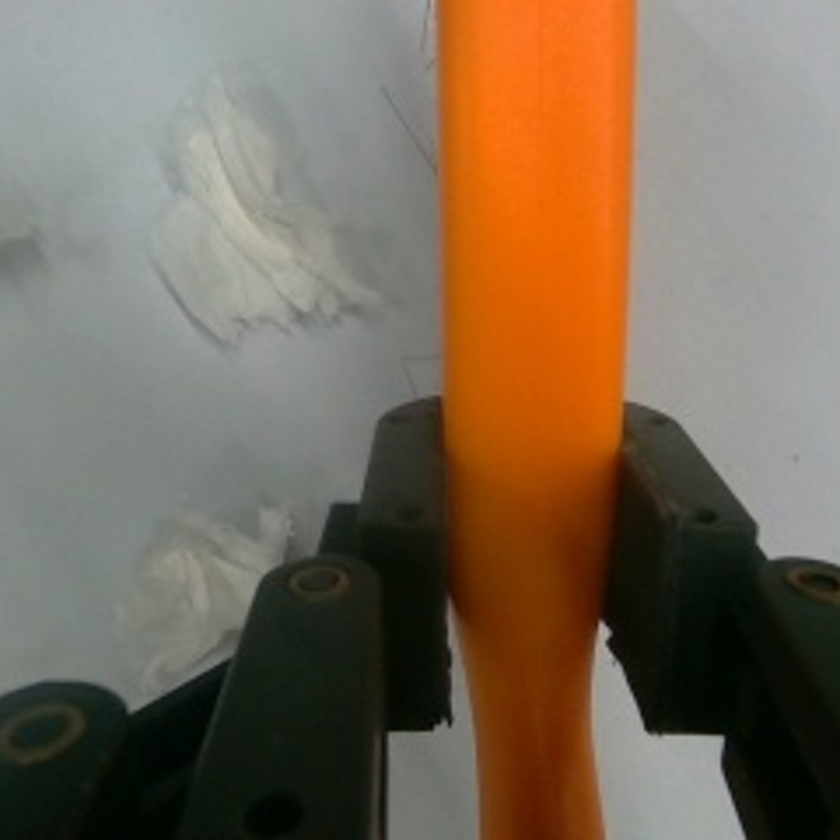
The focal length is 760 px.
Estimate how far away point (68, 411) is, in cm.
16.5
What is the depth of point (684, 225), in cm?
18.0
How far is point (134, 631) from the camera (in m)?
0.160
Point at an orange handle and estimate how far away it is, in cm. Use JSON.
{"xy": [533, 54], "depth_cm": 7.8}
